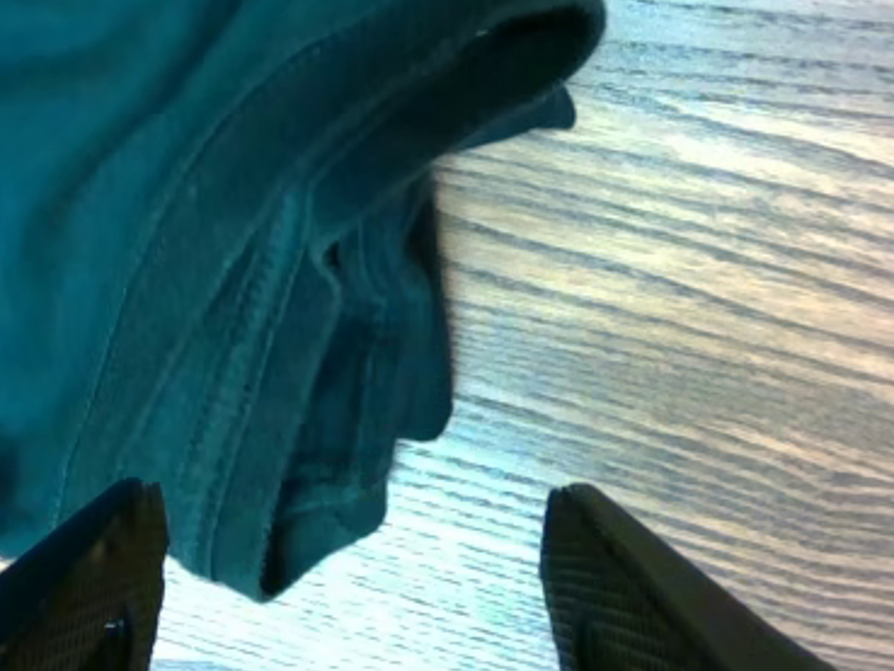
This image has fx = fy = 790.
fingertip-to-navy garment at (119, 35) lateral offset:
0.051 m left
fingertip advance needed to reach the navy garment at (119, 35):
0.103 m
TCP vertical move in camera frame for the navy garment at (119, 35):
up
